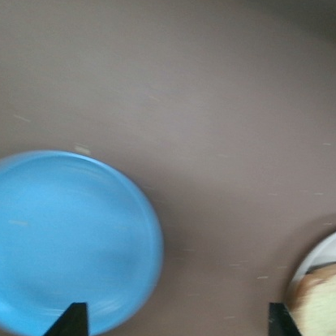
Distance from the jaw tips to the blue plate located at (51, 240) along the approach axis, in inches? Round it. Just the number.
7
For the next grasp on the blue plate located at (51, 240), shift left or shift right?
left
